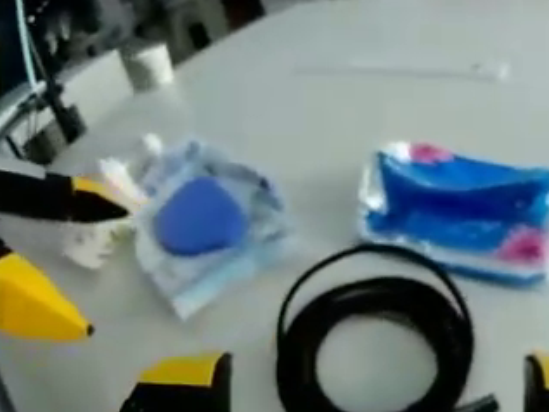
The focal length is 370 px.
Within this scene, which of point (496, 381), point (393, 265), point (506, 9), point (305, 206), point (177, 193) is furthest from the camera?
point (506, 9)

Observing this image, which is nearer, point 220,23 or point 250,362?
point 250,362

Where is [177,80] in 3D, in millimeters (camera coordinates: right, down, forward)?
(-224, -267, 755)

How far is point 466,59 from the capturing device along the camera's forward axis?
0.427m

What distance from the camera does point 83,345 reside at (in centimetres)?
26.2

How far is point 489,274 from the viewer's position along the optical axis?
18.8 cm

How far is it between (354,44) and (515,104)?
1.156 ft

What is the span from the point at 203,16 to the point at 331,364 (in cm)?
478.3

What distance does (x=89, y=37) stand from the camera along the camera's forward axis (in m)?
4.204

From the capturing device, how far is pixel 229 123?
0.475m

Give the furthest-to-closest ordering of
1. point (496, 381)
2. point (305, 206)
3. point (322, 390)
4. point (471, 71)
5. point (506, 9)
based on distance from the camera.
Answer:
point (506, 9)
point (471, 71)
point (305, 206)
point (322, 390)
point (496, 381)

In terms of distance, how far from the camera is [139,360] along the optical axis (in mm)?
235

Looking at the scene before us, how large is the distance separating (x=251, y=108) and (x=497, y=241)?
374mm

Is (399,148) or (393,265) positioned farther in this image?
(399,148)

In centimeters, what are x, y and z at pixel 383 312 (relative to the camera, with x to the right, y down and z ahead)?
(6.2, 6.3, 20.2)

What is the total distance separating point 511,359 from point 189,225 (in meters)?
0.259

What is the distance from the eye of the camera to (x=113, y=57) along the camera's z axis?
75.00 inches

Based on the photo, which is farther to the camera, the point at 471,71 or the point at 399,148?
the point at 471,71

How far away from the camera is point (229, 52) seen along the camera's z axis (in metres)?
0.799

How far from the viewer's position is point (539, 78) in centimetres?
34.1

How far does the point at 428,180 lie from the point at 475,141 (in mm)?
106

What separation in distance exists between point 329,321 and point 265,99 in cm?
37.0

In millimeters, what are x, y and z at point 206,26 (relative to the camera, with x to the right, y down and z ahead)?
(-969, -2217, 4228)
